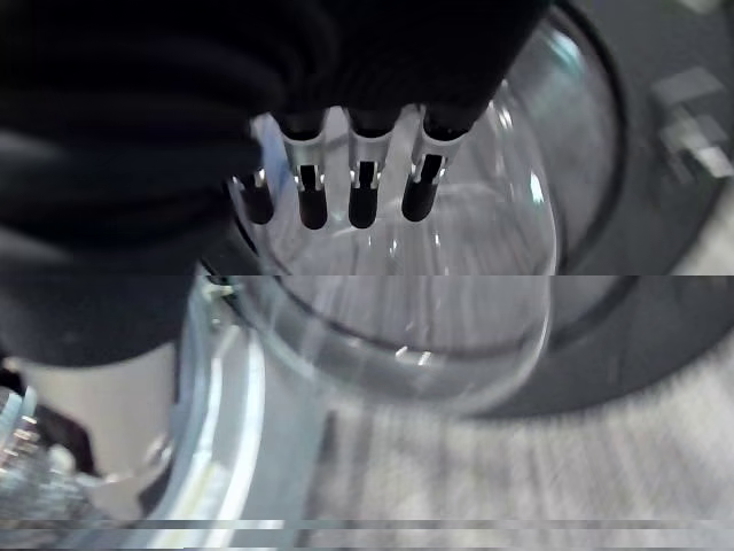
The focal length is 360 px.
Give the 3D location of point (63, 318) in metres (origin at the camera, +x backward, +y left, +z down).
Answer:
(-0.068, 0.055, 0.004)

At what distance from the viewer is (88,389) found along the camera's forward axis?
8.4cm

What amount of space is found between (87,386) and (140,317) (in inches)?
0.94

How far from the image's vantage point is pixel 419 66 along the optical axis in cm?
6.9

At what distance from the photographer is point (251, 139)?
66mm

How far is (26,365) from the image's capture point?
7.3 centimetres

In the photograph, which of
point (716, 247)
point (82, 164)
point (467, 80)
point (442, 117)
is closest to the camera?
point (82, 164)

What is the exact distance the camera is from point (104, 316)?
0.234 ft

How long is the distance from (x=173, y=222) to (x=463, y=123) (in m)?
0.079

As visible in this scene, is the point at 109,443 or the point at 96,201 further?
the point at 109,443

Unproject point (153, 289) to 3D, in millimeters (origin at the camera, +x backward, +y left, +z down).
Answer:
(-73, 42, -1)

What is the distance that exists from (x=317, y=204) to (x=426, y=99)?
11.5 centimetres

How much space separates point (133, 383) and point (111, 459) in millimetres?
33

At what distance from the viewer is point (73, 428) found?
8.9cm

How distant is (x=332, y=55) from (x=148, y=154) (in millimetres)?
34

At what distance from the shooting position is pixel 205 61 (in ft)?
0.165

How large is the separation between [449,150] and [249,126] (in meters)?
0.086

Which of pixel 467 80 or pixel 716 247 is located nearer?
pixel 467 80

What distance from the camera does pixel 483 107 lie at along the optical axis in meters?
0.086

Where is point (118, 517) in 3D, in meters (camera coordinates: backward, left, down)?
(-0.122, 0.082, 0.075)

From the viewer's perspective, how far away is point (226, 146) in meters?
0.062

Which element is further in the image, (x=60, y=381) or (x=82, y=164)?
(x=60, y=381)

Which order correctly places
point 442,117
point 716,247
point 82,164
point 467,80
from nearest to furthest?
1. point 82,164
2. point 467,80
3. point 442,117
4. point 716,247
